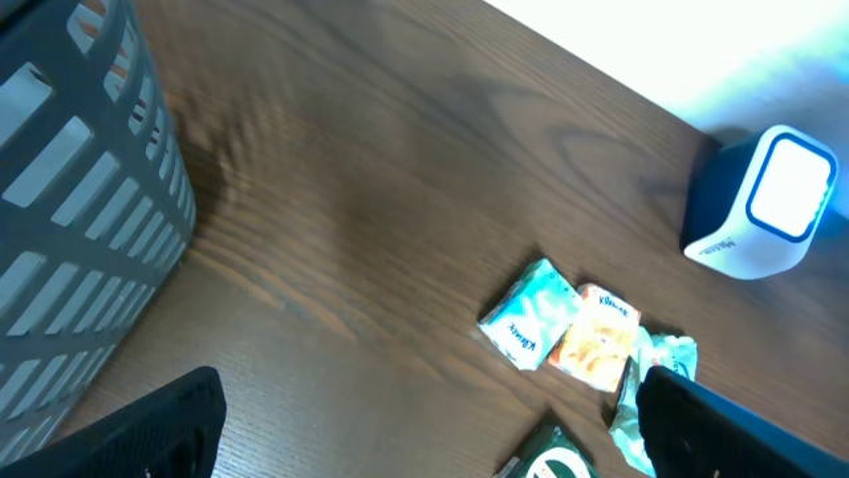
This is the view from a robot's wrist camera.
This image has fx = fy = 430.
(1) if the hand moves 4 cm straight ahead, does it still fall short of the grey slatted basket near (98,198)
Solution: Yes
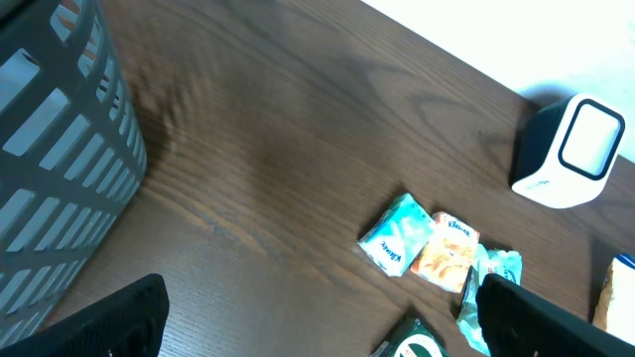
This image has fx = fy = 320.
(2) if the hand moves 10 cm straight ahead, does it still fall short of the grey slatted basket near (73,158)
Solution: No
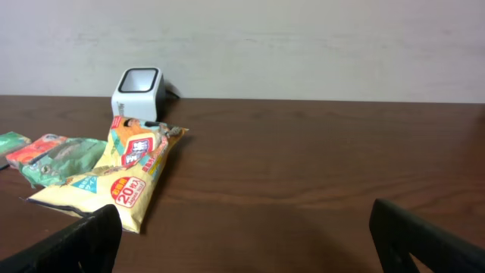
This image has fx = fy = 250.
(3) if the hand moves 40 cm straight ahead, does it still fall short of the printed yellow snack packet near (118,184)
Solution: No
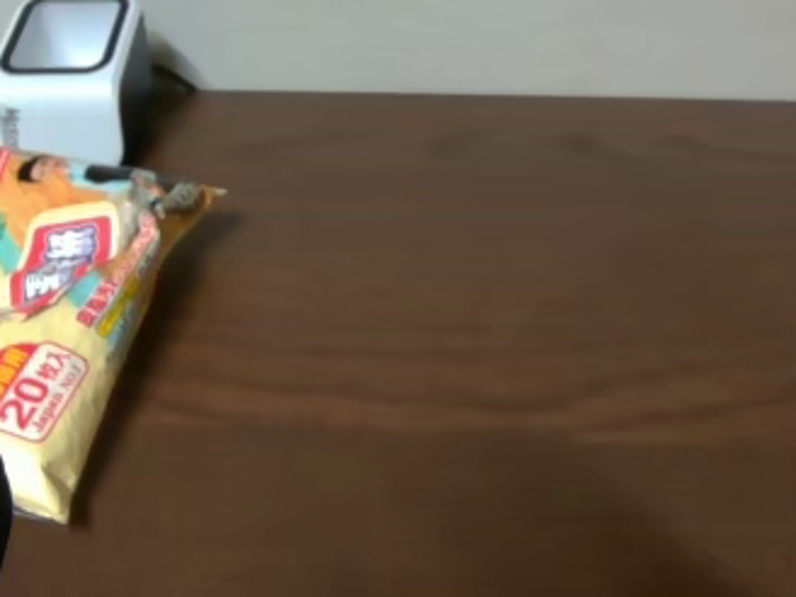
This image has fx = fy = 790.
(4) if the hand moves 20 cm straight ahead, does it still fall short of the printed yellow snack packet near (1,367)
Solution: No
